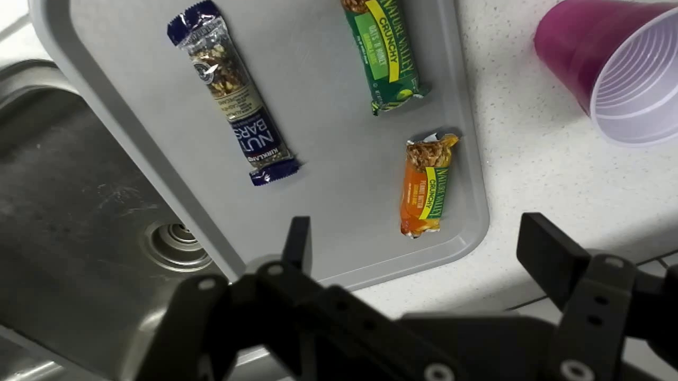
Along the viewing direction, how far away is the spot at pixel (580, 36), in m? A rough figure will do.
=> From where the picture was taken, the spot at pixel (580, 36) is about 0.27 m away.
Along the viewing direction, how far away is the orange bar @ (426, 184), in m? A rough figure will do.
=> From where the picture was taken, the orange bar @ (426, 184) is about 0.38 m away.
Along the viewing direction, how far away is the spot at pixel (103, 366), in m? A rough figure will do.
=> From where the picture was taken, the spot at pixel (103, 366) is about 0.62 m away.
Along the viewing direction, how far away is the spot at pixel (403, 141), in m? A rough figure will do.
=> From where the picture was taken, the spot at pixel (403, 141) is about 0.38 m away.
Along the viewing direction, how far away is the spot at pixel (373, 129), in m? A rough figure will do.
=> From where the picture was taken, the spot at pixel (373, 129) is about 0.37 m away.
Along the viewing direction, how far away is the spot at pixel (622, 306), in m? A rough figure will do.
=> From where the picture was taken, the spot at pixel (622, 306) is about 0.09 m away.
